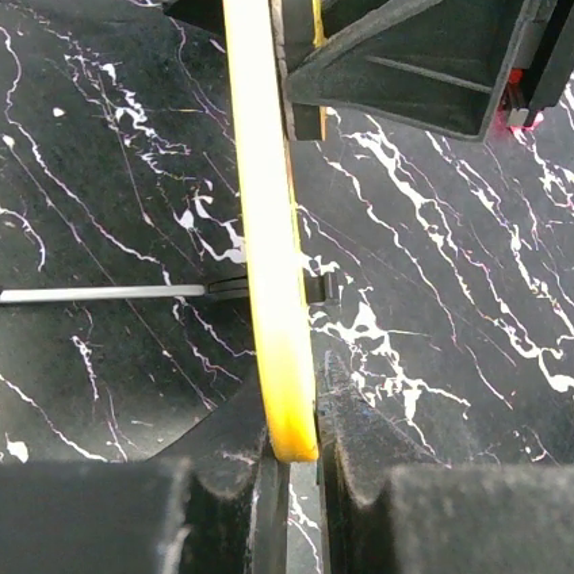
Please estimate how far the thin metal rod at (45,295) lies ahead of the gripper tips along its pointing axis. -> 0.067 metres.
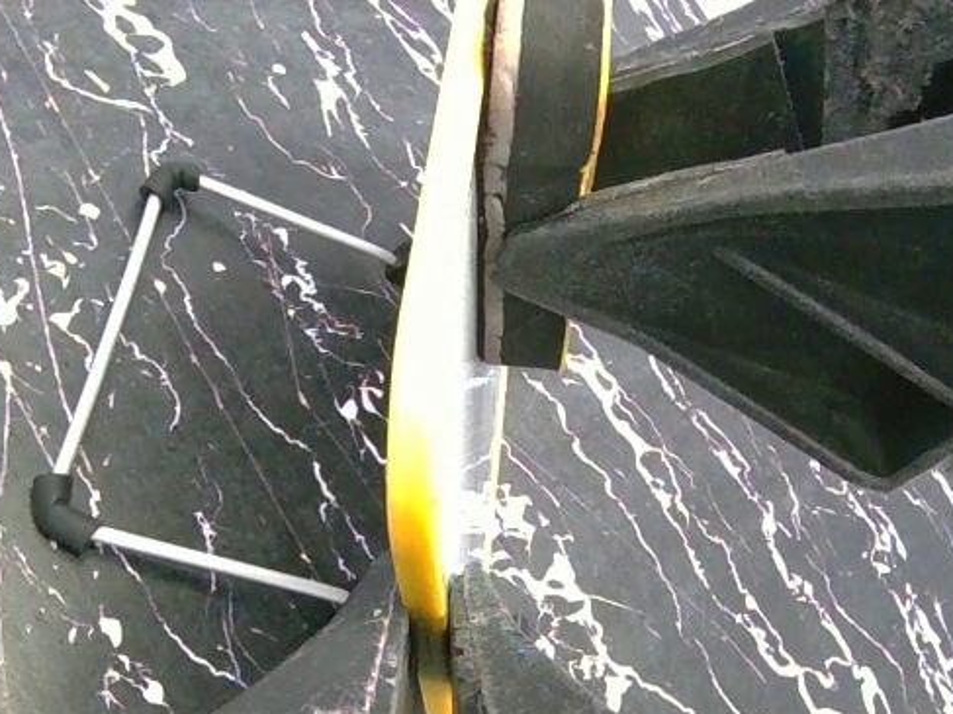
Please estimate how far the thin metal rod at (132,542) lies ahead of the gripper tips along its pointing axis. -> 0.069 metres.
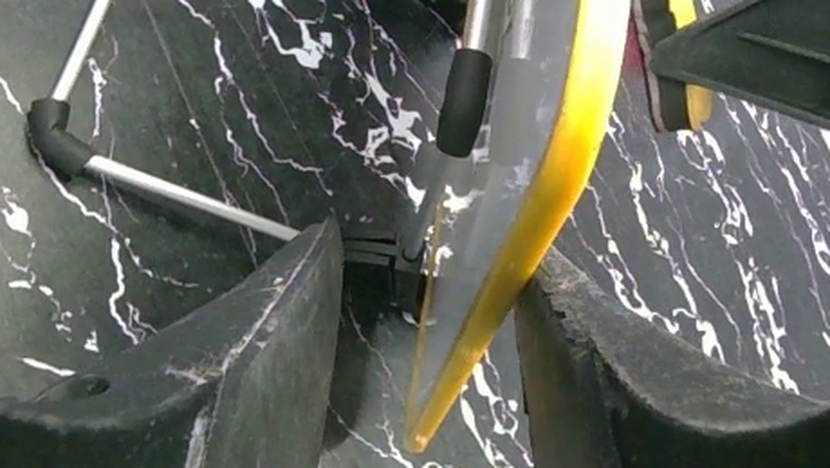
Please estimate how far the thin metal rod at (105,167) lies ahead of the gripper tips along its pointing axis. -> 0.071 metres.
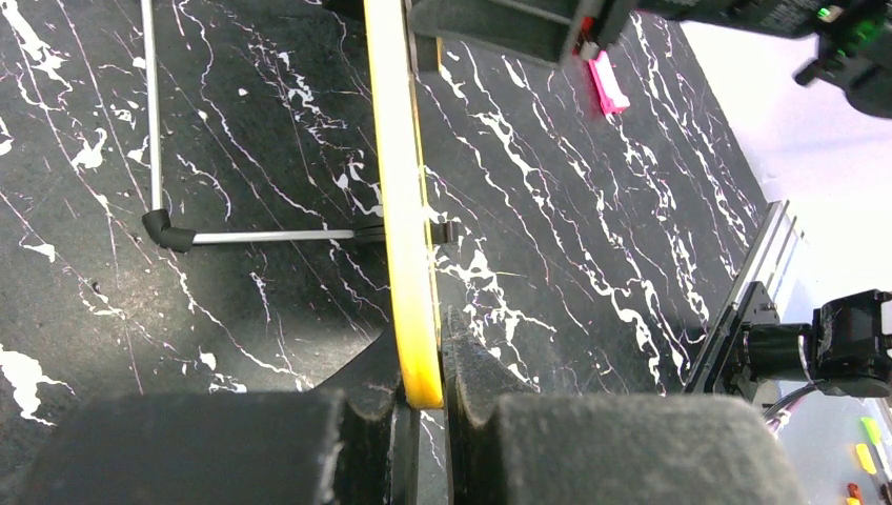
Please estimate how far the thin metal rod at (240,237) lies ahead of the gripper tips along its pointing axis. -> 0.078 metres.
